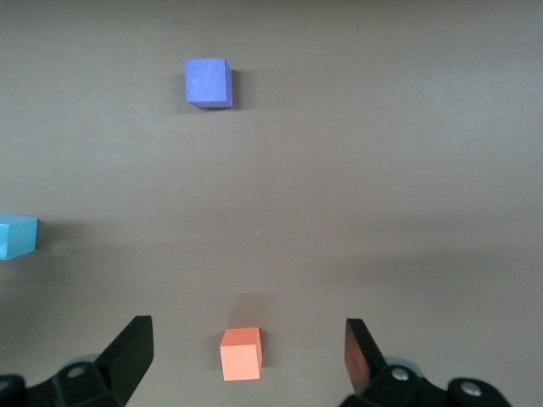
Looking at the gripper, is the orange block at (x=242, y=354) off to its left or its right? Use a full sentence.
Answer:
With respect to the fingers, the orange block at (x=242, y=354) is located on the left.
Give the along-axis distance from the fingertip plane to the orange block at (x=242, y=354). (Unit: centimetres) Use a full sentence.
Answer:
Looking down the gripper's axis, the fingertips are behind the orange block at (x=242, y=354) by 34.9 centimetres.
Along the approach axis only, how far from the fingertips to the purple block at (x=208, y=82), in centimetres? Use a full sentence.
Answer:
The gripper's remaining advance to be level with the purple block at (x=208, y=82) is 33.7 centimetres.
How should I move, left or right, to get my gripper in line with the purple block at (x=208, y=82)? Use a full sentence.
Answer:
Relative to the gripper, the purple block at (x=208, y=82) is on the left.
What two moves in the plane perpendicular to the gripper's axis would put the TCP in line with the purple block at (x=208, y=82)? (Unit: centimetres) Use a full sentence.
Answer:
To line the gripper up with the purple block at (x=208, y=82) in its own frame, it should move 8.1 centimetres to the left and 20.0 centimetres up.
